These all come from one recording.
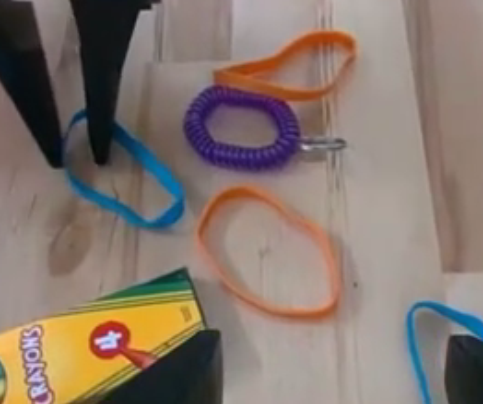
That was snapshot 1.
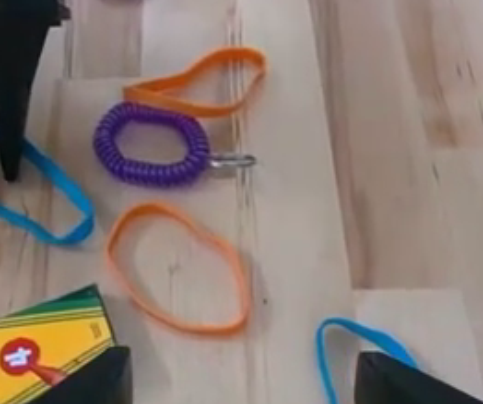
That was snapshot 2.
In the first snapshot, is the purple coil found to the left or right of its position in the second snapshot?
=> right
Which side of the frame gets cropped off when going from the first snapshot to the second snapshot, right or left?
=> left
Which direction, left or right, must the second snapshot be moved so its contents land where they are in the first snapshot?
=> right
